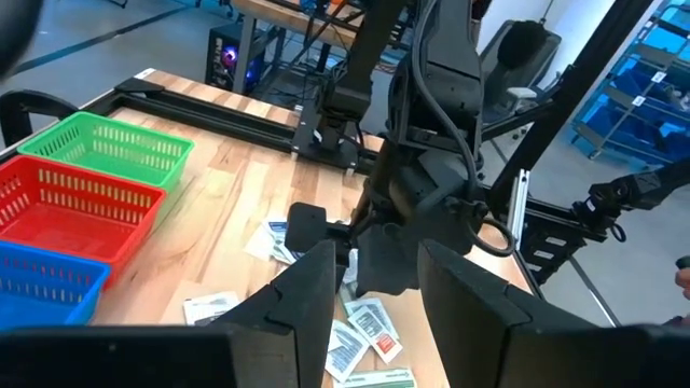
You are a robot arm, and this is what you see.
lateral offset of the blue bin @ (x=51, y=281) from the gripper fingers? Left by 269 mm.
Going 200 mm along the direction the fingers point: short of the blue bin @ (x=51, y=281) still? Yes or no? No.
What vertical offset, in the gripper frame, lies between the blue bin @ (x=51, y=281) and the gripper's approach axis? Down by 117 mm.
